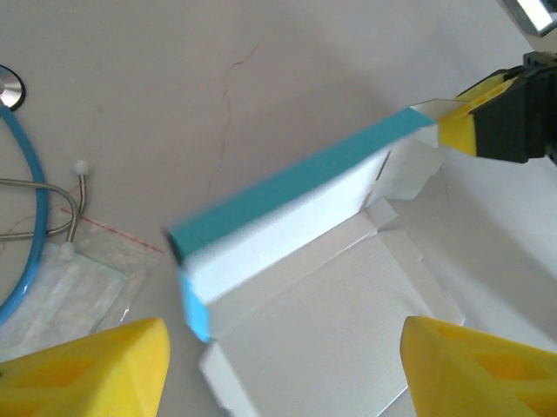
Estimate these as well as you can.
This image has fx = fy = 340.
Query: Still short of the stethoscope after the jaws advance 15 centimetres straight ahead?
Result: yes
Query: what correction lines the end effector up with the stethoscope? horizontal and vertical
Roughly is fine.
Result: To center the stethoscope on the tool axis, the gripper moves 23 centimetres left and 4 centimetres up.
Query: Left or right of the claw is the blue tube?
Result: To reach the blue tube, the hand has to go left.
Query: Approach-axis distance from fingertips to the blue tube, please. Roughly is fine.
Result: Along the tool axis, the blue tube sits beyond the tool tip by 12 centimetres.
